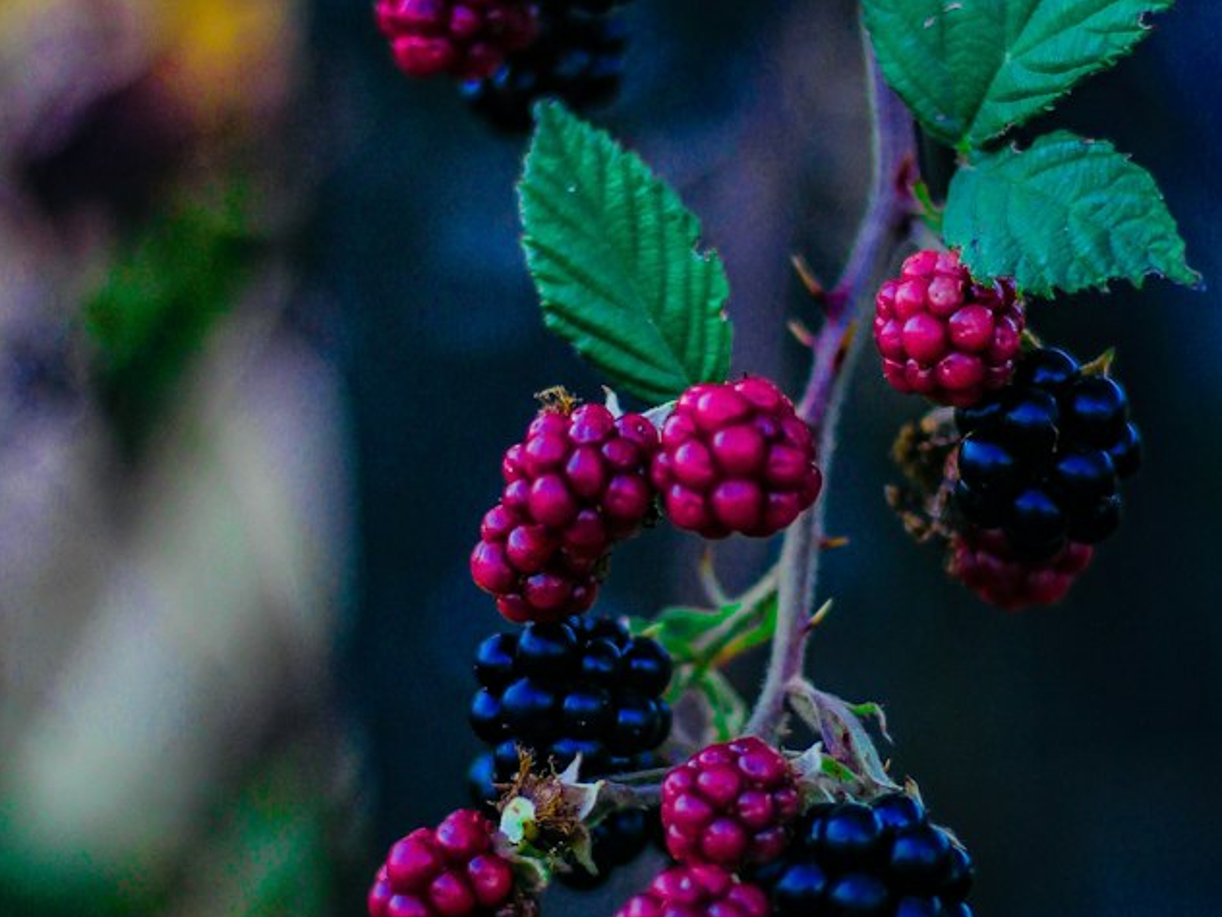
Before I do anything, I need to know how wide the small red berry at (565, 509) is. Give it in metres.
0.012
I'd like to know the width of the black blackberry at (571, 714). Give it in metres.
0.018
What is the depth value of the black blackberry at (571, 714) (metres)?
0.261
